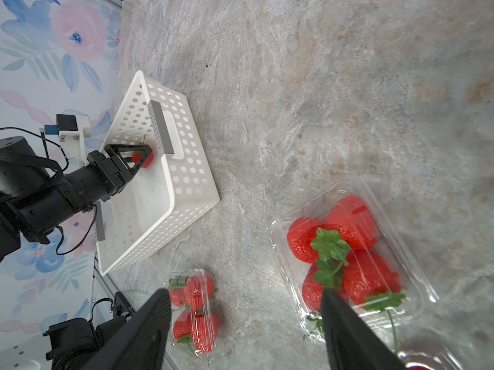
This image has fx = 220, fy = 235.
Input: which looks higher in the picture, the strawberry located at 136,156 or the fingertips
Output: the strawberry located at 136,156
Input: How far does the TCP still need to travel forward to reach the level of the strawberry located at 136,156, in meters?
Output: 0.339 m
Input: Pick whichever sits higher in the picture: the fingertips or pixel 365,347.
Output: the fingertips
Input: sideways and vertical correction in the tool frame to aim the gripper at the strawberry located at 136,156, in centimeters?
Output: 22.7 cm to the left / 7.1 cm down
